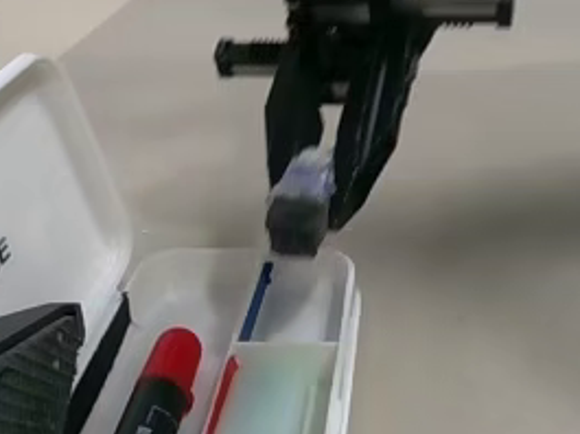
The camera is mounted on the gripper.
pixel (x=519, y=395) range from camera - 283 mm.
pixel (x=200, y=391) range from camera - 297 mm.
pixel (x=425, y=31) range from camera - 326 mm.
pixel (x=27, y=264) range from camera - 270 mm.
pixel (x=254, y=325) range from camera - 322 mm.
